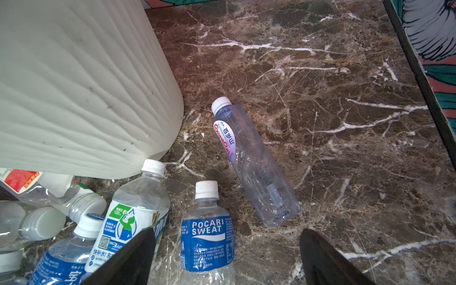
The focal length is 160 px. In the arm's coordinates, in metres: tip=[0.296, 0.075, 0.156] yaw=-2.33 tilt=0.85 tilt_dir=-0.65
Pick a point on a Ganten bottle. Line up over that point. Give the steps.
Ganten bottle: pixel (246, 160)
Going straight down, the gripper lands at: (237, 224)
Offset right in the image ~ 0.017 m
Offset up in the image ~ 0.072 m
Image right, in the arm's axes = (cos(yaw), sin(yaw)) = (cos(-2.33), sin(-2.33)) = (-0.688, -0.725)
Image up, in the arm's axes = (-sin(yaw), cos(yaw)) = (0.725, -0.688)
Move = offset right * image right + offset up * image up = 0.017 * (-0.688, -0.725) + 0.072 * (0.725, -0.688) = (0.041, -0.062) m
New position = tip + move = (0.296, 0.075) + (0.041, -0.062) = (0.337, 0.013) m
Length of the move = sqrt(0.041**2 + (-0.062)**2) = 0.074 m
Lined up before moving (within 0.02 m)? 0.074 >= 0.02, so no
